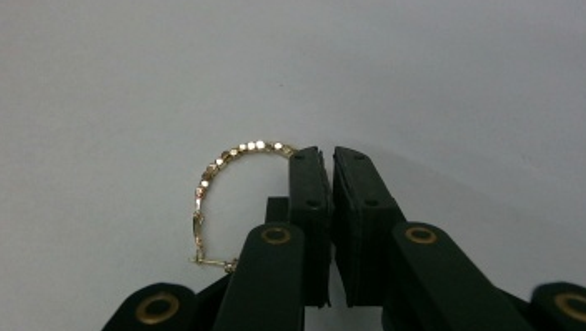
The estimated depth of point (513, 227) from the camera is 106 millimeters.
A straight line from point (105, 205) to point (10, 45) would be 89 millimeters long.
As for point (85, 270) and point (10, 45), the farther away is point (10, 45).
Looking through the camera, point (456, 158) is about 115 millimeters away.
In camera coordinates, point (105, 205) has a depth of 119 millimeters.
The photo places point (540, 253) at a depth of 103 millimeters.
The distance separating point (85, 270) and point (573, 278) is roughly 142 millimeters.
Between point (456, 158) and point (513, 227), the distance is 26 millimeters.
